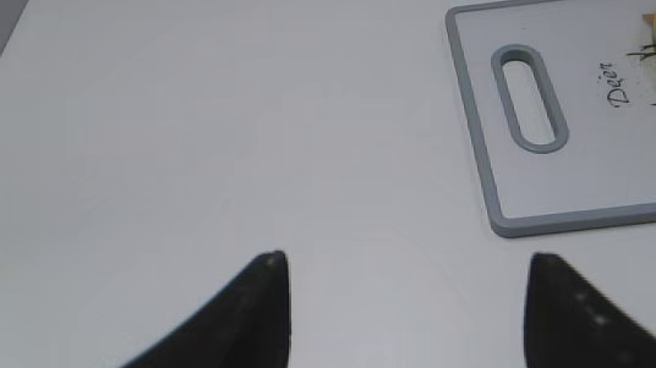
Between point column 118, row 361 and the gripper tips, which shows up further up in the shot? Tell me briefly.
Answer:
The gripper tips are further up in the shot.
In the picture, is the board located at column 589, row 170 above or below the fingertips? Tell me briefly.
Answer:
The board located at column 589, row 170 appears above the fingertips in the picture.
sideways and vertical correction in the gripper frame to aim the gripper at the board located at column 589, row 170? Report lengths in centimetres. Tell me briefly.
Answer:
It's 12.7 centimeters to the right and 8.9 centimeters down.
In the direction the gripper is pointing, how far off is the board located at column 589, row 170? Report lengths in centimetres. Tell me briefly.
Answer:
Roughly 27.1 centimeters.
